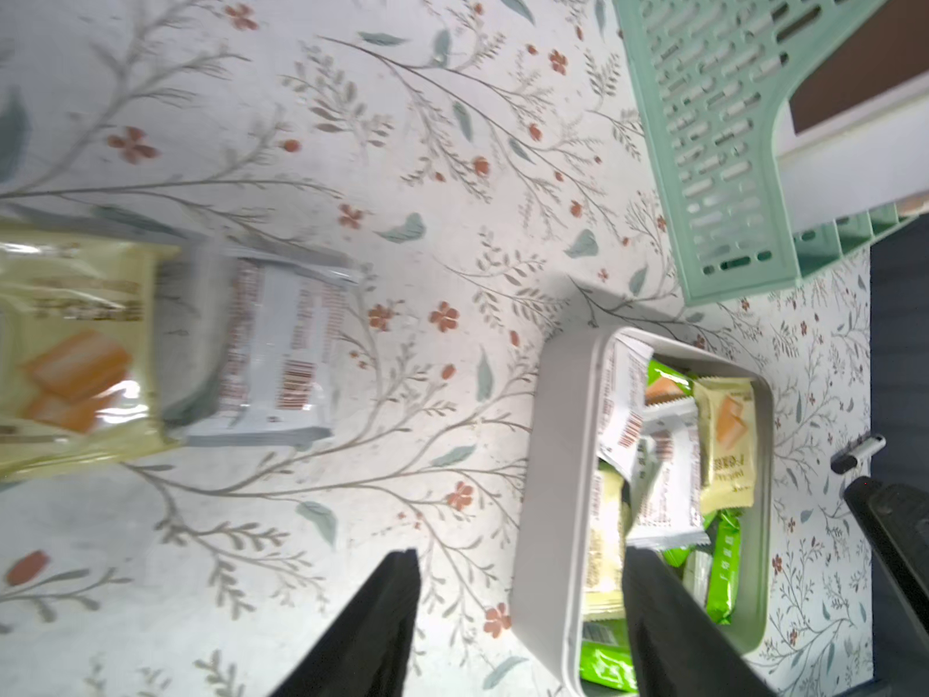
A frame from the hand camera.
Locate the green packet at x=607, y=654 first; is the yellow packet at x=69, y=410 on its left or right side in the image? Answer in JSON. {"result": "left"}
Does moving the yellow packet at x=69, y=410 to where the green packet at x=607, y=654 is mean moving it farther from the camera or closer to the camera? Answer in JSON. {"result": "farther"}
Does the green packet at x=607, y=654 need to move down or up in the image so that it reaches the yellow packet at x=69, y=410? Answer in JSON. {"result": "up"}
